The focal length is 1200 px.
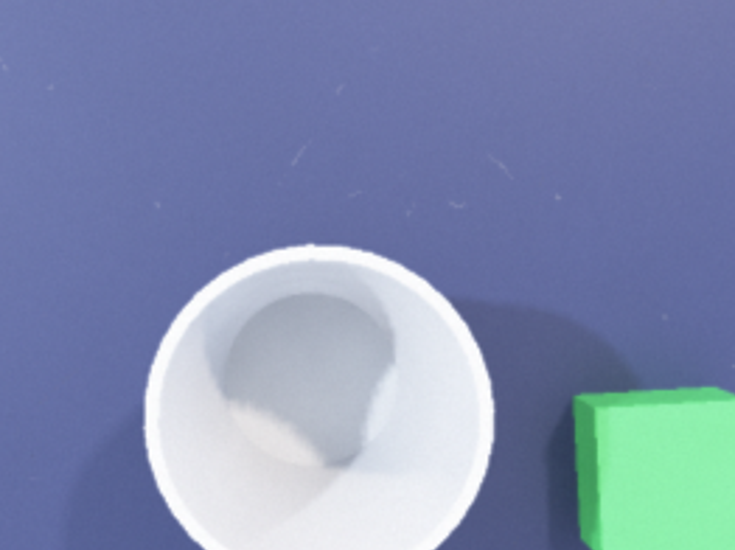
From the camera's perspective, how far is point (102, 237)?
36.0 cm

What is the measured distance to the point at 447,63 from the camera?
1.198ft

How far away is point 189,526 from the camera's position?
0.286 m

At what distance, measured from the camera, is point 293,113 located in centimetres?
36.3

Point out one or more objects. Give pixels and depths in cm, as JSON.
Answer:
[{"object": "cup", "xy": [318, 419], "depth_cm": 36.3}, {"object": "block", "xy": [663, 472], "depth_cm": 34.8}]

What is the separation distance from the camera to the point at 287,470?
356 mm

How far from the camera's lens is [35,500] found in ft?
1.188

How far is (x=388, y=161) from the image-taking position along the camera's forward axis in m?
0.365
